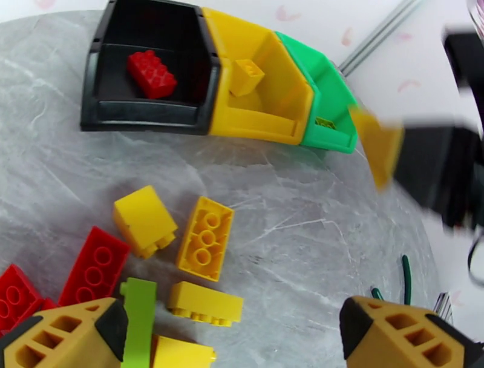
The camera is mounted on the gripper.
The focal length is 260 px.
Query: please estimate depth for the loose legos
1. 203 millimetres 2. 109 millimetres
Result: 1
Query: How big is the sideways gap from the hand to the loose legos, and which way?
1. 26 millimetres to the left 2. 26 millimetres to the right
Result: 1
